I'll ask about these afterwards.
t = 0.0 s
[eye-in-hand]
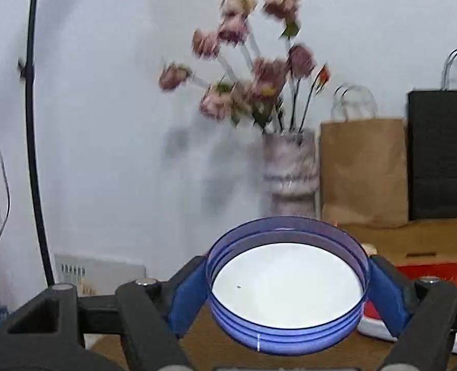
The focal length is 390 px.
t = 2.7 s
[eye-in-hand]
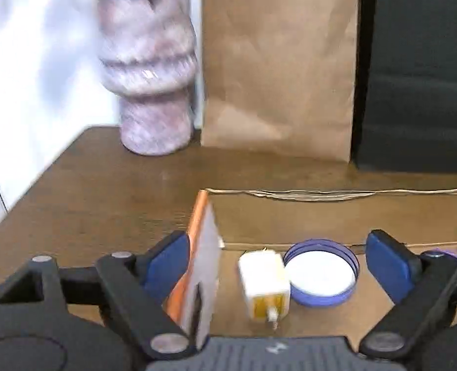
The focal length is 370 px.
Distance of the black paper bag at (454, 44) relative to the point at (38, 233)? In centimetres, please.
53.2 cm
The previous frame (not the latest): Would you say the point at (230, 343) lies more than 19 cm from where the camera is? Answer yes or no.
Yes
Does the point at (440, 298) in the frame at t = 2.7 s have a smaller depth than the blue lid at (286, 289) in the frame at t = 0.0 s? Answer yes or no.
Yes
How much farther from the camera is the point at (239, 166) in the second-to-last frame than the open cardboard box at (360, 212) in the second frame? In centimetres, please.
72.4 cm
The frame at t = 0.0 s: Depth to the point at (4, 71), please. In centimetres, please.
134.8 cm
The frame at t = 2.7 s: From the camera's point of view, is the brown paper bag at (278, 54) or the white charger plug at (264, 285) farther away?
The brown paper bag
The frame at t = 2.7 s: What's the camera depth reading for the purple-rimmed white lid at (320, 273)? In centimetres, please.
31.1 cm
